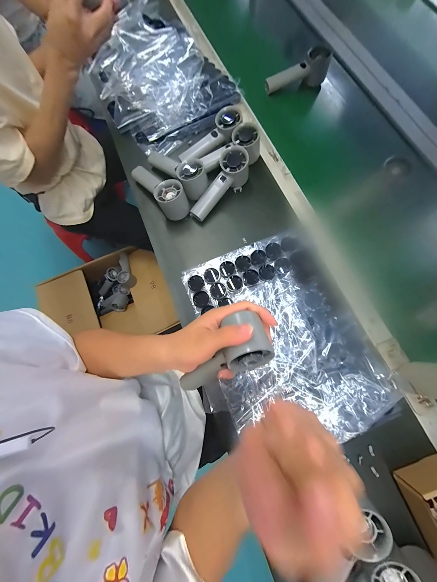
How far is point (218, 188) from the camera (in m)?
0.41
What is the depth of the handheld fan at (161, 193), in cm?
42.7
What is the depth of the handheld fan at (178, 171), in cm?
45.0
